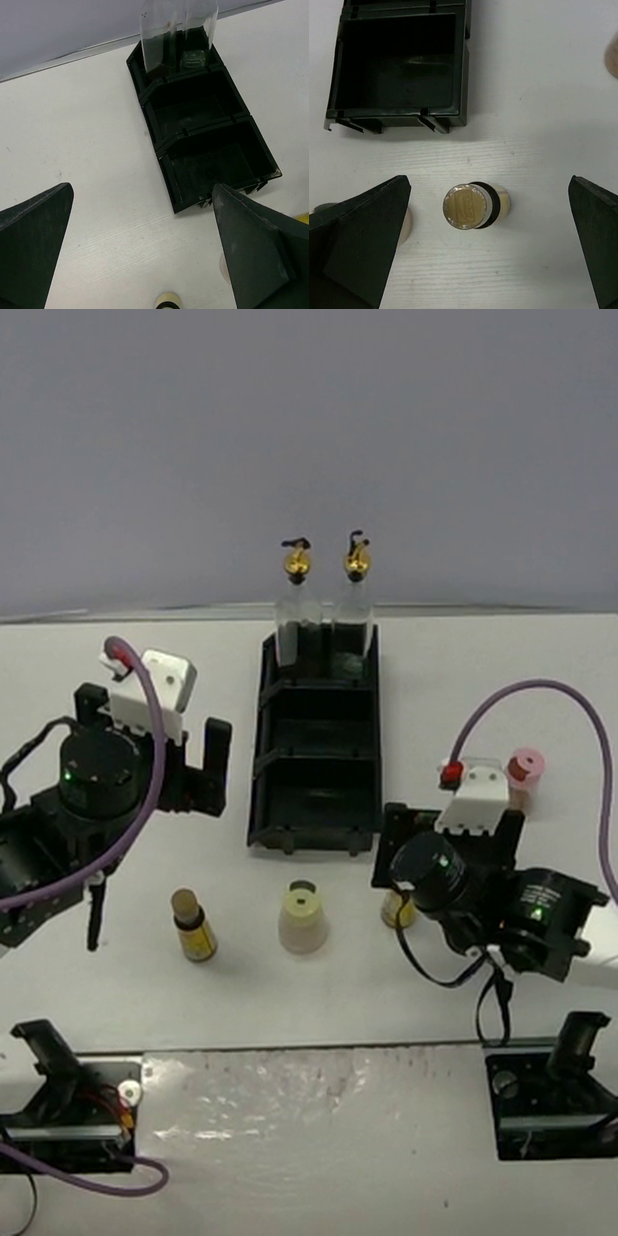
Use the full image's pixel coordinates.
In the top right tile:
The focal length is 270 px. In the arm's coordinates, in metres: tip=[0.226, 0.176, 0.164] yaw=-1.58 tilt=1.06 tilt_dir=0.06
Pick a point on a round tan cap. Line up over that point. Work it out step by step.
Round tan cap: pixel (470, 206)
Spot straight below the gripper: (504, 190)
Gap right in the image ~ -0.012 m
Gap up in the image ~ -0.013 m
Image right, in the arm's axes = (cos(yaw), sin(yaw)) = (cos(-1.58), sin(-1.58)) = (-0.009, -1.000)
Image up, in the arm's axes = (-sin(yaw), cos(yaw)) = (1.000, -0.009)
Move = gap right * image right + gap up * image up = -0.012 * (-0.009, -1.000) + (-0.013) * (1.000, -0.009) = (-0.013, 0.012) m
New position = tip + move = (0.226, 0.176) + (-0.013, 0.012) = (0.213, 0.188) m
Distance to move = sqrt((-0.013)**2 + 0.012**2) = 0.018 m
Lined up already (within 0.02 m)? 0.018 < 0.02, so yes
